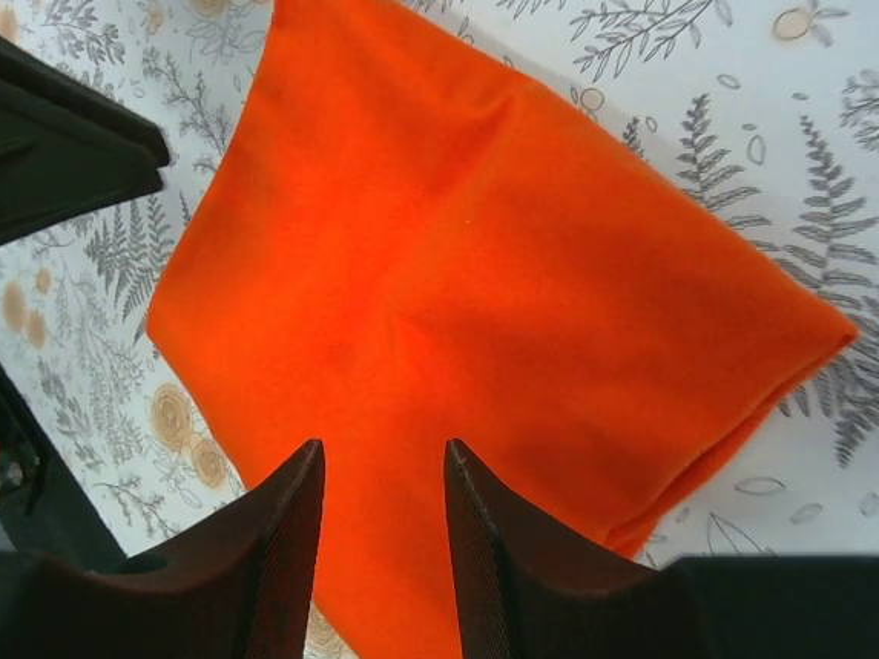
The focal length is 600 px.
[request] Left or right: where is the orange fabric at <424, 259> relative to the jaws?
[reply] right
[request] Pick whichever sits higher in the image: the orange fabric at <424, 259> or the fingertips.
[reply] the orange fabric at <424, 259>
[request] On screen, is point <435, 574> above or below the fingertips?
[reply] below
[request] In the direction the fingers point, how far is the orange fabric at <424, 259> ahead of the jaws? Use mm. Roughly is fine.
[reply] 87 mm
